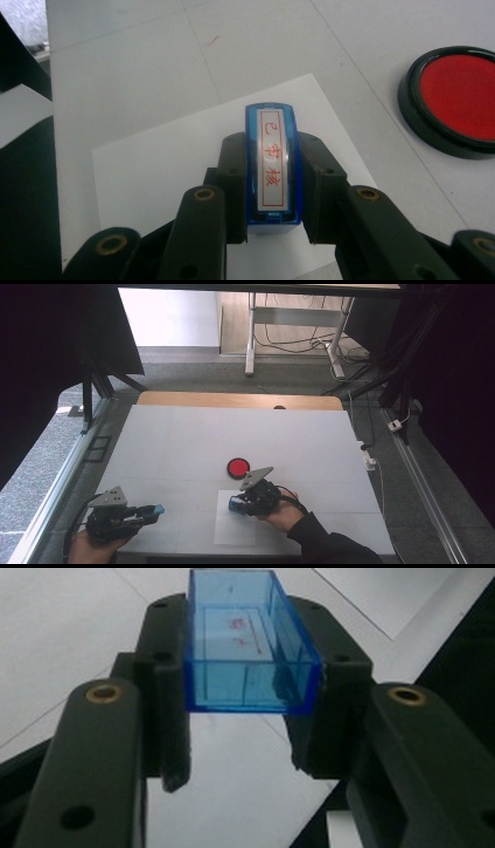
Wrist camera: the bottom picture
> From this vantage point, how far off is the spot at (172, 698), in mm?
85
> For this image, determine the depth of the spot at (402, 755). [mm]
70
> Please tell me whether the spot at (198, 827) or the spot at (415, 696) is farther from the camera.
spot at (198, 827)
